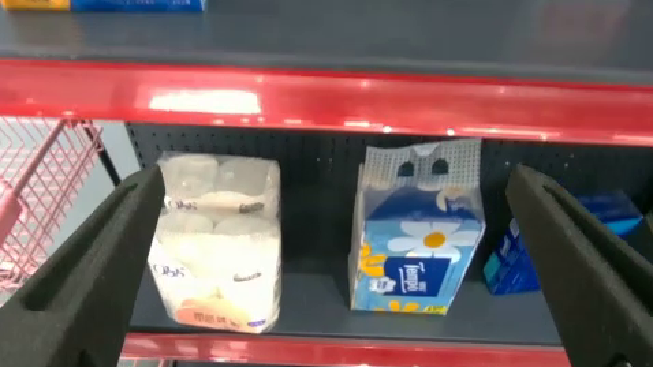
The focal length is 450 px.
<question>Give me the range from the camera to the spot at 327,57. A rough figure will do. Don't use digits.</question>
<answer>twelve inches</answer>
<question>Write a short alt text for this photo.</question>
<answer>Packs of paper tissue products sit on a dark store shelf with red edges, between two dark gripper fingers.</answer>
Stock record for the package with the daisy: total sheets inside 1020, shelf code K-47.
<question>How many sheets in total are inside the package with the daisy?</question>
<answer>The package with the daisy holds 1020 sheets in total.</answer>
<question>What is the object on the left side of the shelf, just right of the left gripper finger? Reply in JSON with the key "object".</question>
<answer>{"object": "pack of paper rolls"}</answer>
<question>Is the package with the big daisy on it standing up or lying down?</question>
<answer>Standing upright</answer>
